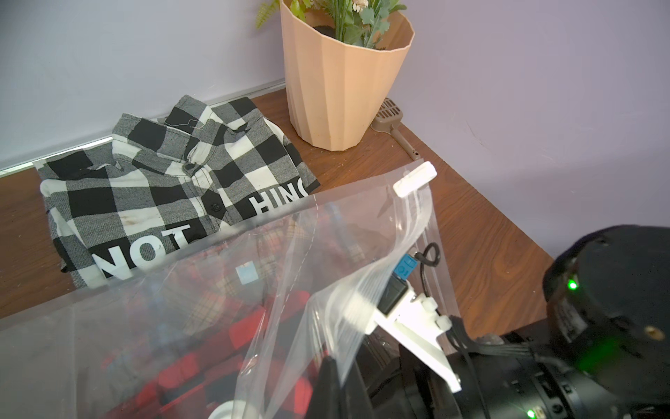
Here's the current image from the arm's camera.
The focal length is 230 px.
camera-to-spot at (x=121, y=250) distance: 26.0 centimetres
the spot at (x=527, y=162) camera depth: 43.8 centimetres
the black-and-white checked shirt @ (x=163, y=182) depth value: 32.4 centimetres
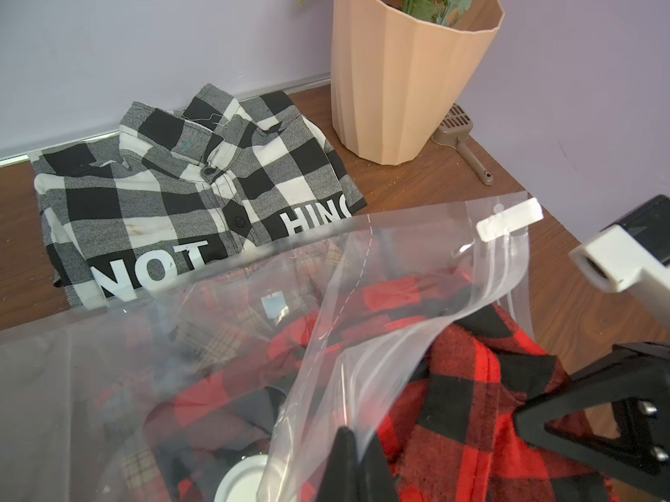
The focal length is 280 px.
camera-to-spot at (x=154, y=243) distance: 27.9 centimetres
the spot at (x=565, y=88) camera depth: 40.6 centimetres
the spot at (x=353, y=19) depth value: 30.4 centimetres
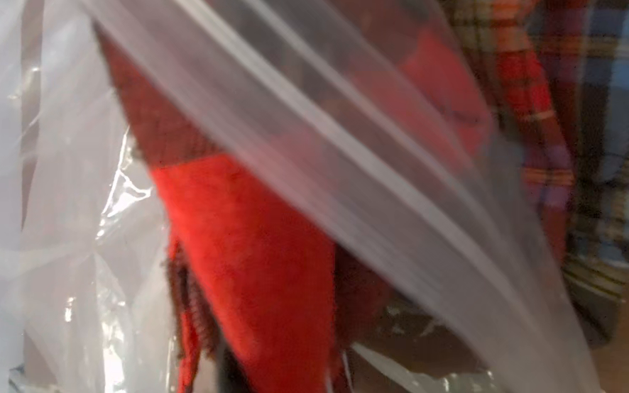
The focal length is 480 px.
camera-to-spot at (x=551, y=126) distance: 16.8 centimetres
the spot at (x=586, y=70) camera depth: 16.6 centimetres
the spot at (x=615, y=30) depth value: 16.1 centimetres
